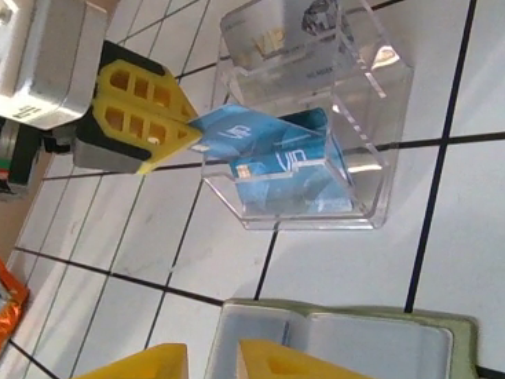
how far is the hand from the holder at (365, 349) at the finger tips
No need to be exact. Around 16cm, I'd say.
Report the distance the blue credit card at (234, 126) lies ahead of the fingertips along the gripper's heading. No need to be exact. 19cm.
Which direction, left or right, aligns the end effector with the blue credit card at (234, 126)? Right, I think.
